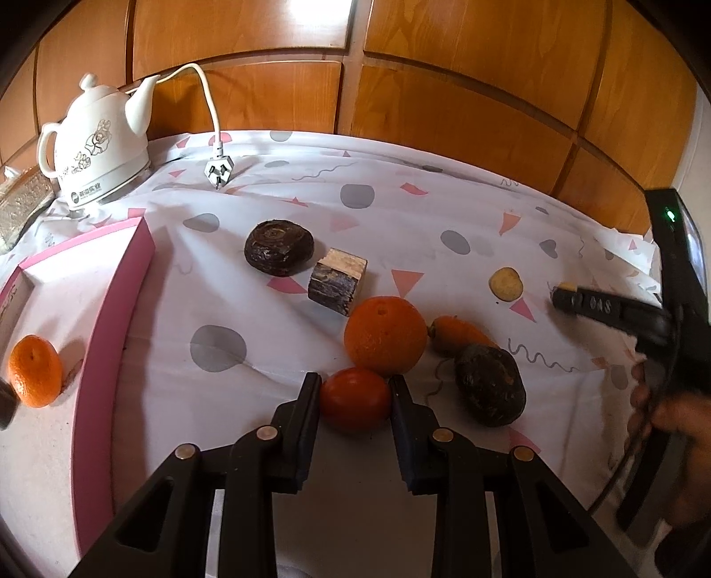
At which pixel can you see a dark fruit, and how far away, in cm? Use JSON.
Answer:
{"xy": [490, 385], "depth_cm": 11.1}

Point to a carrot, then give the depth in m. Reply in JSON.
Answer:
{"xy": [462, 335], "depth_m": 0.142}

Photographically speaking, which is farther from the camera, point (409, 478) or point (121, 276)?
point (121, 276)

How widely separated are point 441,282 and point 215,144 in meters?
0.267

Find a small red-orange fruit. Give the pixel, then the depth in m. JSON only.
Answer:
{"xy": [354, 399], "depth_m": 0.102}

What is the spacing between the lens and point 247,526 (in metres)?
0.042

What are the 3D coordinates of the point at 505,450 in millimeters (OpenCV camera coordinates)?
(80, 73, 113)

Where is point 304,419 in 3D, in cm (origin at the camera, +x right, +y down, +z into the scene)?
(-1.7, 3.7, 8.7)

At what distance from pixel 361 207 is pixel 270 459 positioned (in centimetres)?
21.9

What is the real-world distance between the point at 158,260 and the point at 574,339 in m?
0.340

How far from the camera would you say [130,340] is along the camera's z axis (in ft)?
0.381

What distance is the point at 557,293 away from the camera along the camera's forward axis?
198 millimetres

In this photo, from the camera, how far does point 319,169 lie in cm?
29.0

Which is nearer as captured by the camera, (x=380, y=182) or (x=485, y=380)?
(x=485, y=380)

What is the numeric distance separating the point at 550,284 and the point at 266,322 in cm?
26.4

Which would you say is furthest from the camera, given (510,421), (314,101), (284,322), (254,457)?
(314,101)

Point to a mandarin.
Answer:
(34,377)

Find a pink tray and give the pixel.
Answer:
(113, 320)

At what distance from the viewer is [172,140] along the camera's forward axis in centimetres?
29.2

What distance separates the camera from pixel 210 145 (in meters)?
0.292

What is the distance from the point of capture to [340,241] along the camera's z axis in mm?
204

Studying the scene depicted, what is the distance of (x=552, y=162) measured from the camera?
0.319 metres
